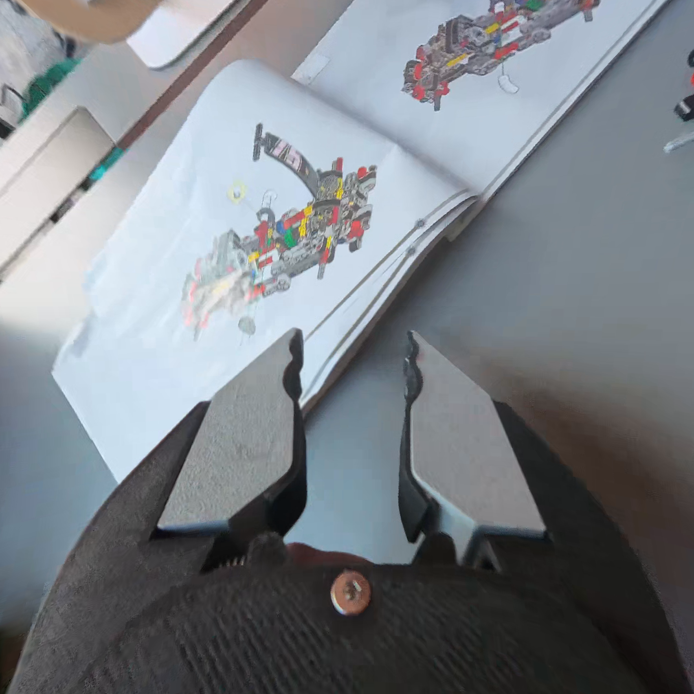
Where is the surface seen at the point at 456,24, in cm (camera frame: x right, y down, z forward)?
(7.3, -21.3, 22.8)

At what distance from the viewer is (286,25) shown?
291mm

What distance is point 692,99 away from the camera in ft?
0.538

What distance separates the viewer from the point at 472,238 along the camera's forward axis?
0.615 feet

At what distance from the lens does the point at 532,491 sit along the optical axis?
0.217 ft

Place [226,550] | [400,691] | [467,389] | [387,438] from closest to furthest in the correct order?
1. [400,691]
2. [226,550]
3. [467,389]
4. [387,438]

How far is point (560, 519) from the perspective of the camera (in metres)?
0.061

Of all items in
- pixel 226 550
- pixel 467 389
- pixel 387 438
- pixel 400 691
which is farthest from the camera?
pixel 387 438

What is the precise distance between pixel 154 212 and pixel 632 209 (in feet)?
0.994

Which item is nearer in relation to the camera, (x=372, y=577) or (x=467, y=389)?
(x=372, y=577)

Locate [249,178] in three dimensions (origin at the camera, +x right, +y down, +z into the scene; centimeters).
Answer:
(-6.4, -11.1, 22.7)

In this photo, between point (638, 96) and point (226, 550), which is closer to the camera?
point (226, 550)

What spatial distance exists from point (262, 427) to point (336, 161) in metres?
0.180

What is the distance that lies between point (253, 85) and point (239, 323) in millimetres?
162

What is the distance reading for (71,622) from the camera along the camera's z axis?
49 millimetres

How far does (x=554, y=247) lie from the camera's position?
6.76 inches

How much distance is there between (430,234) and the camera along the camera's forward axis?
0.557 feet

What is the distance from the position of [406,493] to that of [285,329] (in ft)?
0.450

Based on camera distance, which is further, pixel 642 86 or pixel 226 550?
pixel 642 86

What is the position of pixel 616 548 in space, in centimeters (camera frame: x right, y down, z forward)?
(4.9, 3.6, 5.6)

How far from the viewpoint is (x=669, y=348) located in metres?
0.143

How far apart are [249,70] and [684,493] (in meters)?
0.336

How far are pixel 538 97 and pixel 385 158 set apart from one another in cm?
9.6
